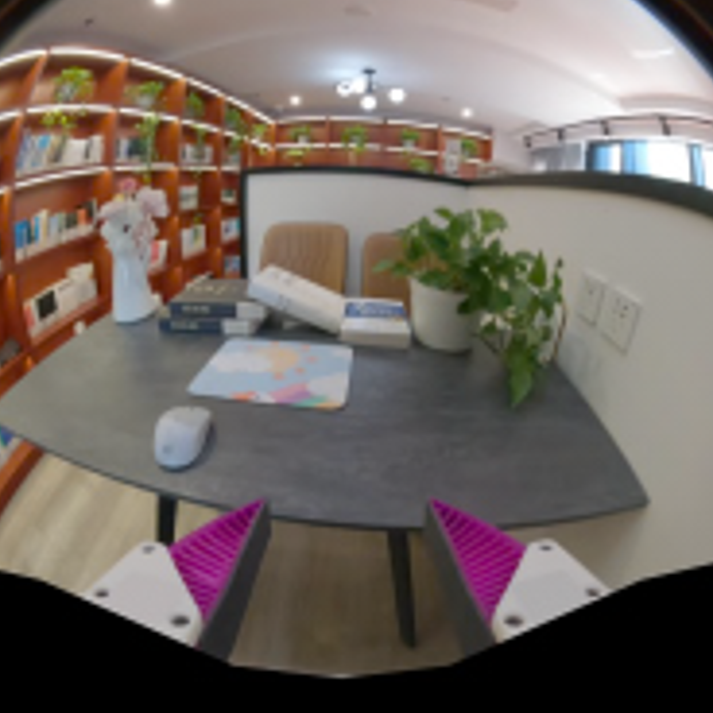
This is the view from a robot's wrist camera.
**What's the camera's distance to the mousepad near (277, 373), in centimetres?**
Close to 55.4 centimetres.

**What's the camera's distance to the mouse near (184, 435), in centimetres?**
Close to 36.1 centimetres.

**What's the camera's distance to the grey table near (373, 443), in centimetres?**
Close to 42.5 centimetres.

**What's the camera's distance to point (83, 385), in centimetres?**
Close to 47.0 centimetres.

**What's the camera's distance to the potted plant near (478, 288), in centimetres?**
Close to 56.2 centimetres.

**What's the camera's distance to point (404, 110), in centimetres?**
Close to 379.9 centimetres.

